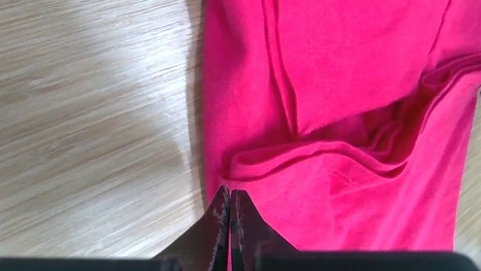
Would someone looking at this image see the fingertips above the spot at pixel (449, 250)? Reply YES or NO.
YES
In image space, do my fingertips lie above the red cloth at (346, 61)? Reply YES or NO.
NO
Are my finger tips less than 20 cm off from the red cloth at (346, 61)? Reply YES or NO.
YES
